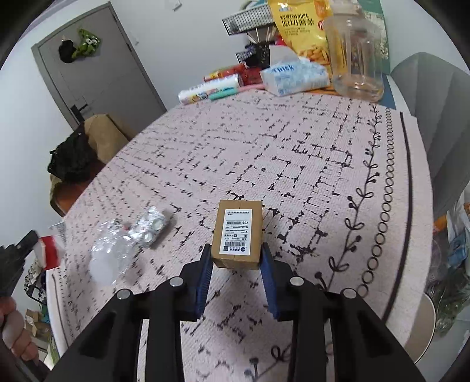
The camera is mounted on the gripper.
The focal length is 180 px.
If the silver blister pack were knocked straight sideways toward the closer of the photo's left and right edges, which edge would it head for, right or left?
Left
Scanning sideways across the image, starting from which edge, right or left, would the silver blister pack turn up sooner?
Left
